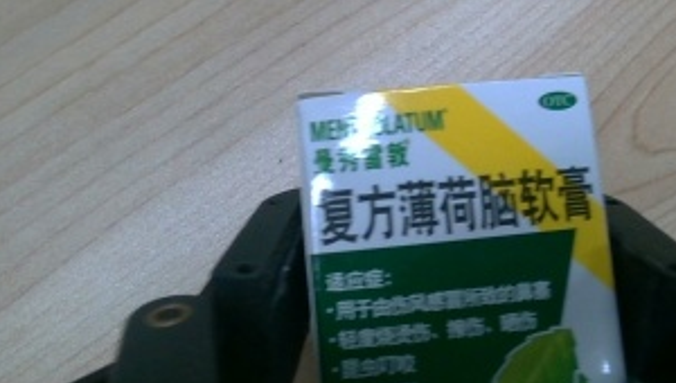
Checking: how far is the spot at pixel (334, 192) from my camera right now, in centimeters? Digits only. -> 7.5
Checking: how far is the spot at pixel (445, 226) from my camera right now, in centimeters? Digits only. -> 8.4
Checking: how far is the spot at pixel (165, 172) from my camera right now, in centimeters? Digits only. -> 12.4
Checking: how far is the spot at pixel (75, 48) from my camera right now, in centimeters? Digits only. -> 12.8
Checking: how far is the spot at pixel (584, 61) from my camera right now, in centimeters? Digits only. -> 12.2
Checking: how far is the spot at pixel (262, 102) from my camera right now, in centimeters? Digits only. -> 12.4
